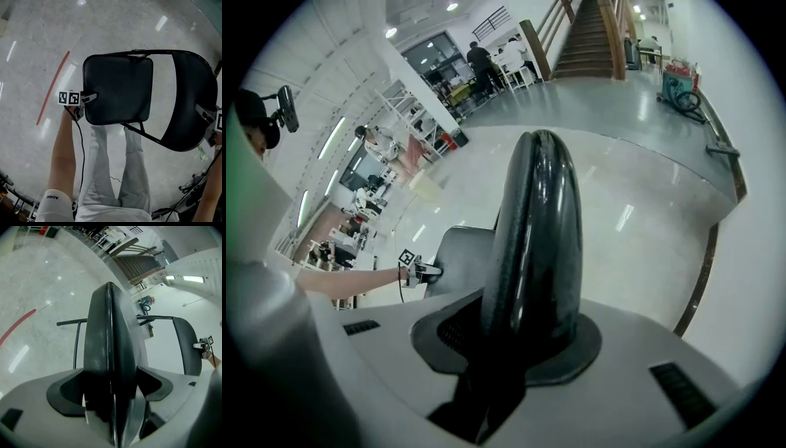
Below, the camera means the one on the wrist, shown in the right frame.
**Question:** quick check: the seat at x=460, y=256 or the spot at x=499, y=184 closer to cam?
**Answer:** The seat at x=460, y=256.

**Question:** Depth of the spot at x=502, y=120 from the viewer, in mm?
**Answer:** Approximately 1410 mm.

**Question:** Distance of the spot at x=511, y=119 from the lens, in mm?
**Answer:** Approximately 1303 mm.

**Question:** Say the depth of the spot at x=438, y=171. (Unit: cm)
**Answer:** Approximately 227.2 cm.

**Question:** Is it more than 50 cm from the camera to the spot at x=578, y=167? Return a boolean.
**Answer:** True

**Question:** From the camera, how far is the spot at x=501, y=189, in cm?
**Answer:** Approximately 122.9 cm.

